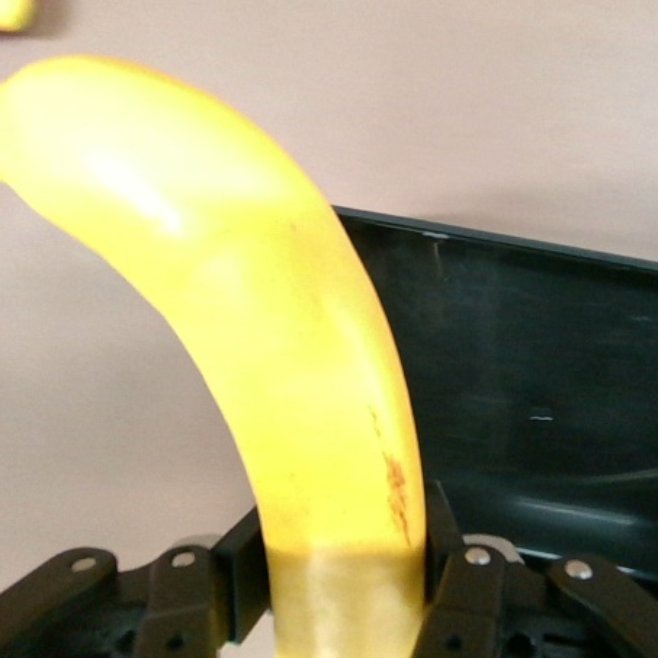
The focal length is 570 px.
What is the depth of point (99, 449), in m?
0.433
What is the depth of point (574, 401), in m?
0.384
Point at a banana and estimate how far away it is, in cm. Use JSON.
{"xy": [130, 157], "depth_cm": 9.1}
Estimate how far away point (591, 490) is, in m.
0.394
